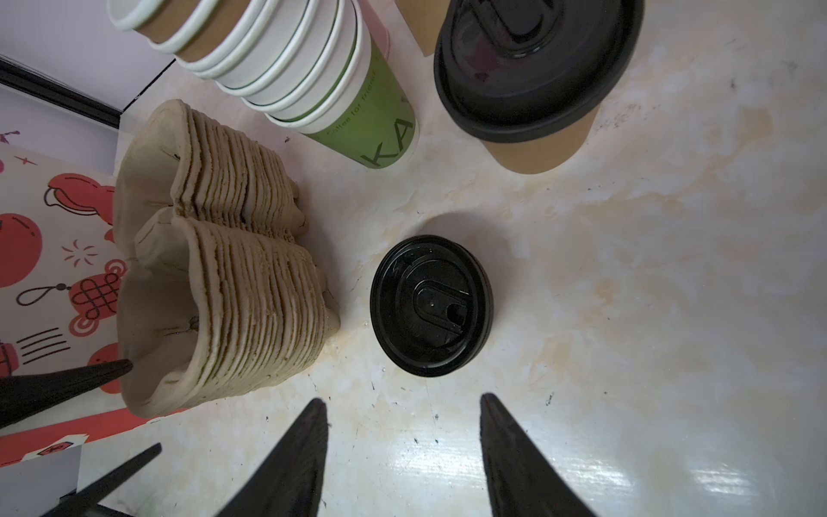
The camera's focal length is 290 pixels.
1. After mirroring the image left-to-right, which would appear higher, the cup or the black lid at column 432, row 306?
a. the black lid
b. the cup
b
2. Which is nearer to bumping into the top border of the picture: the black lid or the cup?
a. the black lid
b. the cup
b
